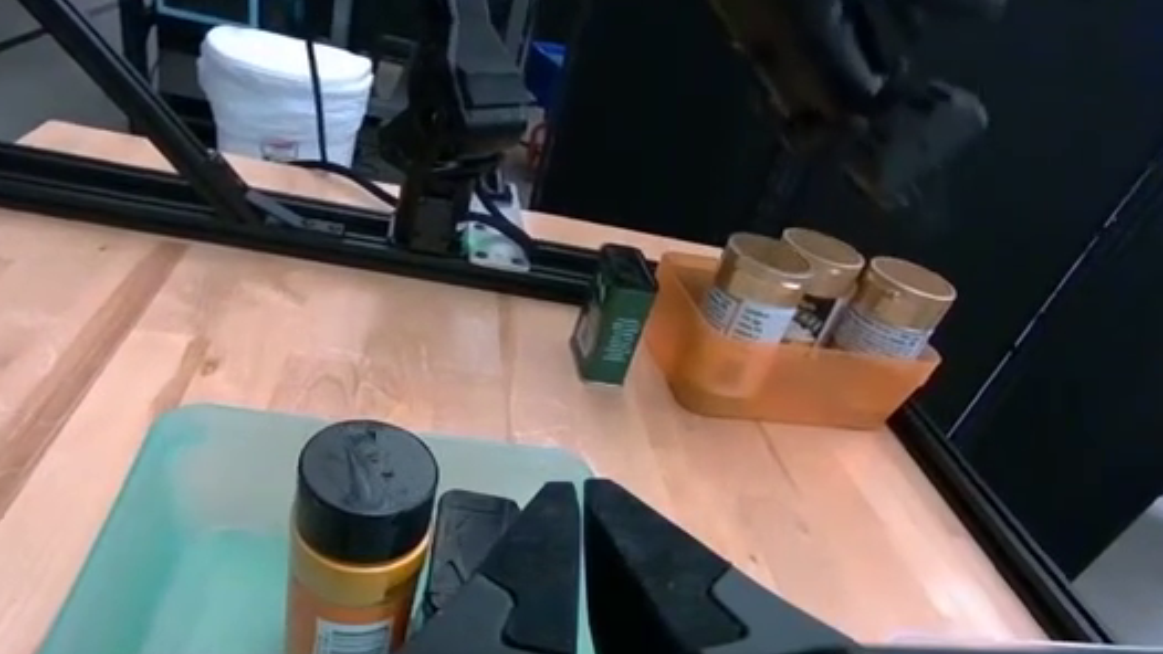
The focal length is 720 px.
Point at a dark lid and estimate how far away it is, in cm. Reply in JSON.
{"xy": [363, 538], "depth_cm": 21.7}
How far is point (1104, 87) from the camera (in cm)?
102.2
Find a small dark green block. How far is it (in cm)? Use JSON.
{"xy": [609, 341], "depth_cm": 48.0}
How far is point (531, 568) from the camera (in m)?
0.076
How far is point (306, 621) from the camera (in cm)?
24.2
